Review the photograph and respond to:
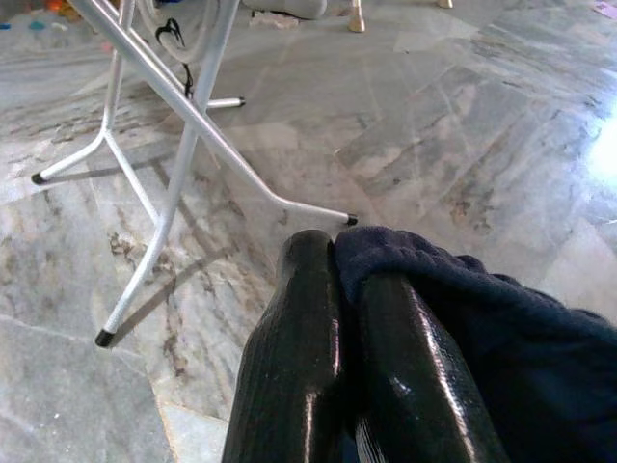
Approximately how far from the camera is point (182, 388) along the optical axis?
0.713 m

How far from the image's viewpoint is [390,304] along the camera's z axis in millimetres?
64

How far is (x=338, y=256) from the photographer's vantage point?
0.252 feet

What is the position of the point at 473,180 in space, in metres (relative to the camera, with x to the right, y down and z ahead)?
(0.436, -0.147, 1.083)

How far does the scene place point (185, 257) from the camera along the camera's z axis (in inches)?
34.44

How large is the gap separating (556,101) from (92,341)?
156.1 cm

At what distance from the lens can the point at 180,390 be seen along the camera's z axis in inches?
28.02

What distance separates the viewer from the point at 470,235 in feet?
3.169

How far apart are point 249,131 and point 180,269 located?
46.2 centimetres

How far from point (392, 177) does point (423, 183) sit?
0.277 feet

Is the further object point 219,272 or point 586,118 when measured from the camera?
point 586,118

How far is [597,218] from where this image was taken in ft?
3.437

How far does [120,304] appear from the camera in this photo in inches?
29.09

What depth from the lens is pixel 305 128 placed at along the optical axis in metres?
1.137

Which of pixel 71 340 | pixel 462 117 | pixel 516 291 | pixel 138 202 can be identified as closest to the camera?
pixel 516 291

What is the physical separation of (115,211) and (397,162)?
74.4cm

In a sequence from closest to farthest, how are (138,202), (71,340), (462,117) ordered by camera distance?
(71,340)
(138,202)
(462,117)

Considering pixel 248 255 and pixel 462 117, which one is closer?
pixel 248 255

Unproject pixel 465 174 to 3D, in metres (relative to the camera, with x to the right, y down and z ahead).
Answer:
(0.417, -0.167, 1.095)

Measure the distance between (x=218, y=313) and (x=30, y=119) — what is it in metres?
0.826

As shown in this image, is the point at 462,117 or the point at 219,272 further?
the point at 462,117

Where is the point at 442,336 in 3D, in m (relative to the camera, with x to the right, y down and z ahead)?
(0.020, 0.016, 0.062)

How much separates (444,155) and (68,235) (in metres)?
1.000
